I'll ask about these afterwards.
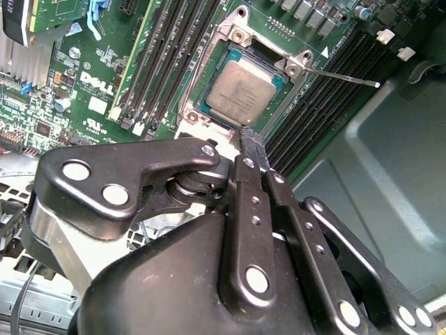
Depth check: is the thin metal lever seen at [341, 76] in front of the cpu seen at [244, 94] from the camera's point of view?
yes
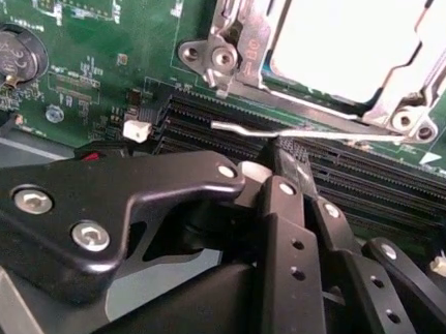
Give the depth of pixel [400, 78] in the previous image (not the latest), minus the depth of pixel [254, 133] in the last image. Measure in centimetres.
3.7
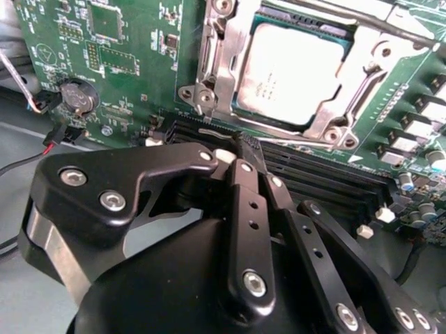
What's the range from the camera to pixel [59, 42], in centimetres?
15.0
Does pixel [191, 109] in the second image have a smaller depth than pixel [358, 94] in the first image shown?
yes
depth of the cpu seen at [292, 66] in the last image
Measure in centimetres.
12.2
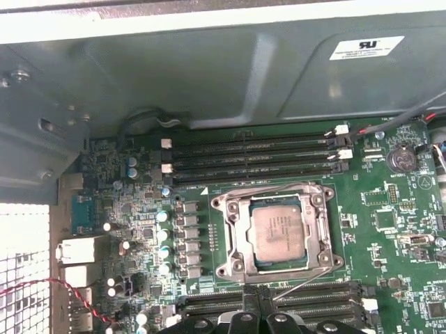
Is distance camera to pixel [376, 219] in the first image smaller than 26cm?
yes
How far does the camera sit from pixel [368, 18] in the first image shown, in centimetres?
18.2
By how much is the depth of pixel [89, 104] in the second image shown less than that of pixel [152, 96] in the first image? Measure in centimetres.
3.8
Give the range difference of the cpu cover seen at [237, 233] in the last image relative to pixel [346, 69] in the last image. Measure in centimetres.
6.5
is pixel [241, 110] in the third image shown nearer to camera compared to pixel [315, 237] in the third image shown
no
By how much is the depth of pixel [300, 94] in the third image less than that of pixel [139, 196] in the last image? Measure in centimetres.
10.0
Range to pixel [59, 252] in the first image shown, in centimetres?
6.7
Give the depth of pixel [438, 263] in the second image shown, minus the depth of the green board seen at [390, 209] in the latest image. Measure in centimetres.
-5.8
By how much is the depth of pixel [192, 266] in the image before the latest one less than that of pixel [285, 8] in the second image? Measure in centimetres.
6.3
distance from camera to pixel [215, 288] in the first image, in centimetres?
6.3
